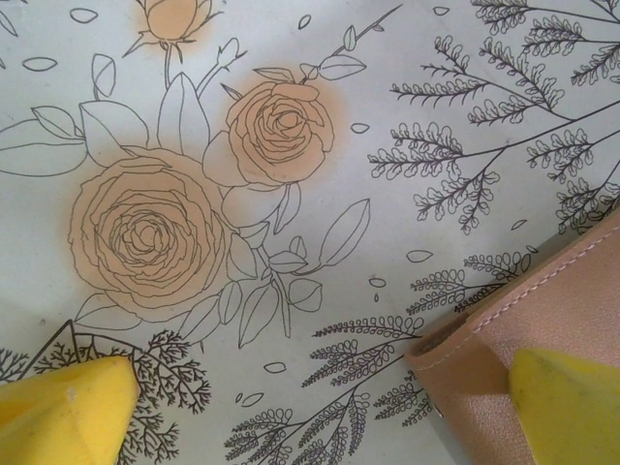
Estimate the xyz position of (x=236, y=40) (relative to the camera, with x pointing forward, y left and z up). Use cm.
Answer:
(9.3, 1.9, 4.8)

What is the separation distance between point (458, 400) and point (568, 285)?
1.58 inches

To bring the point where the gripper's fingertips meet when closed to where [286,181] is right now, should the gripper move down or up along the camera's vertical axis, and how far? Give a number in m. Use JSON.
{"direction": "up", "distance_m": 0.047}

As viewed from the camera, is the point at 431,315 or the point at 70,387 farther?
the point at 431,315

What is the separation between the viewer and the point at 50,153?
0.090m

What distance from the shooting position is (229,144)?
0.094 metres

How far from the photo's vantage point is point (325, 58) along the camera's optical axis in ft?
0.314

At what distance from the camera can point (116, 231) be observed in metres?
0.093

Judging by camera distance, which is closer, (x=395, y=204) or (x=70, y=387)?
(x=70, y=387)

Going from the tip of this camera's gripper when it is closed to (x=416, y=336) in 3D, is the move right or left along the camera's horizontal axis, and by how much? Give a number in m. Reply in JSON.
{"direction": "right", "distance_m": 0.026}

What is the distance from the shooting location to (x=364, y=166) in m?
0.098

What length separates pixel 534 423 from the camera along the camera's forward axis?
8.4 centimetres

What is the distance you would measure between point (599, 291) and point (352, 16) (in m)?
0.094

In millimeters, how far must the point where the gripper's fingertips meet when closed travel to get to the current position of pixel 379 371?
18

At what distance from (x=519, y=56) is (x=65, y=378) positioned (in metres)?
0.136

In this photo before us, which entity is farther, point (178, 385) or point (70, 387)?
point (178, 385)

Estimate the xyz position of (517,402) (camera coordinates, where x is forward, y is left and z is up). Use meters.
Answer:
(0.090, -0.049, -0.041)

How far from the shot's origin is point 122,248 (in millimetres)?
93

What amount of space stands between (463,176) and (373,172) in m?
0.025

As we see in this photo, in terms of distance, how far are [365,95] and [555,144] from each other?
0.179ft

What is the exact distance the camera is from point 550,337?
0.094 m

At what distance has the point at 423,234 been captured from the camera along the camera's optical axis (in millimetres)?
100

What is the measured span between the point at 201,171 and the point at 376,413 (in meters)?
0.078

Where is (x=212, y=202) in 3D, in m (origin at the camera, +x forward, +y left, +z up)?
(0.095, 0.025, 0.008)

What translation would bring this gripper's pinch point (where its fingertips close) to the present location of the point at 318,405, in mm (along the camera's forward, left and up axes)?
(6, 1, -11)
